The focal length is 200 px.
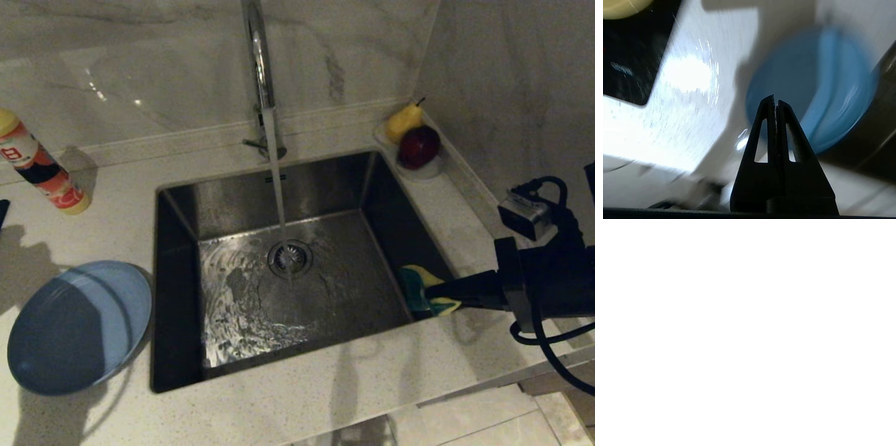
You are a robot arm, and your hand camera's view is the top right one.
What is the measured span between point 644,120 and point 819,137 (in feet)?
0.932

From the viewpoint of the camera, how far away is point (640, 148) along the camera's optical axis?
0.972 feet

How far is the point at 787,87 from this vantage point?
0.309 meters

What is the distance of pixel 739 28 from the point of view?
10.19 inches

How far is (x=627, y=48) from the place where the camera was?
0.239 metres

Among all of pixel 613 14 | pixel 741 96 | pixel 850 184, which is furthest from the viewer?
pixel 850 184

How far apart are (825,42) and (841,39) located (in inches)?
1.06

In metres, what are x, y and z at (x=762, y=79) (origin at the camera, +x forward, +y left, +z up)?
(0.295, -0.020, 0.044)

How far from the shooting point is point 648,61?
25.1cm

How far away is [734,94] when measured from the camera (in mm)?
295

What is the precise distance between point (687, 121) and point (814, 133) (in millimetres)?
215

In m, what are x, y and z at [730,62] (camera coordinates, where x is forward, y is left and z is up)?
(0.275, 0.026, 0.065)

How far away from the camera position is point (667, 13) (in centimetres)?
23.4

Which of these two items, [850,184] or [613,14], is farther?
[850,184]

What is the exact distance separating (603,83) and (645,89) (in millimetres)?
46

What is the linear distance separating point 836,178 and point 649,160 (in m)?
0.382

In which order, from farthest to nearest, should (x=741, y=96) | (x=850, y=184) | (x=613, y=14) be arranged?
(x=850, y=184), (x=741, y=96), (x=613, y=14)

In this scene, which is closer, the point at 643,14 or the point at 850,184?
the point at 643,14

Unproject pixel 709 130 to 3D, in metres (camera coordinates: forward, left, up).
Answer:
(0.311, 0.062, -0.034)

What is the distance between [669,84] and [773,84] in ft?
0.485

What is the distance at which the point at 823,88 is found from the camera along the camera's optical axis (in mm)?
322

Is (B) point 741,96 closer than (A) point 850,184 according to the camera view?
Yes

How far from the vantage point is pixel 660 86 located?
0.874 ft
